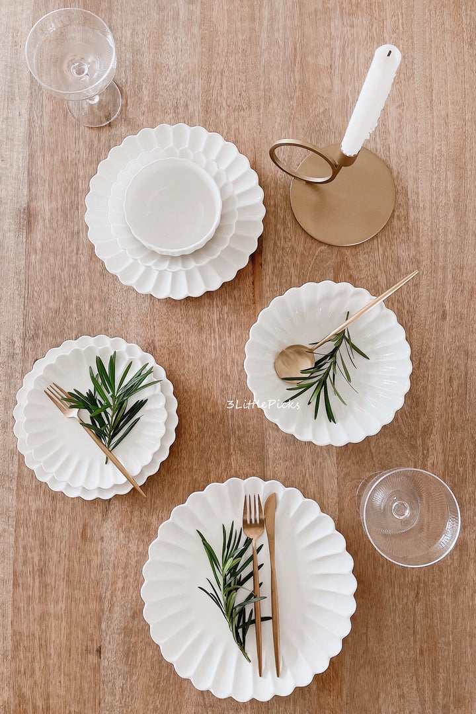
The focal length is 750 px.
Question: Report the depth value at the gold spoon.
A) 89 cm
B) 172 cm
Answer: A

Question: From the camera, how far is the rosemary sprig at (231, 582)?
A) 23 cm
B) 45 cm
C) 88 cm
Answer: C

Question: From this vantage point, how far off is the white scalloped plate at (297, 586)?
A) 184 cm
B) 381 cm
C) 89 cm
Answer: C

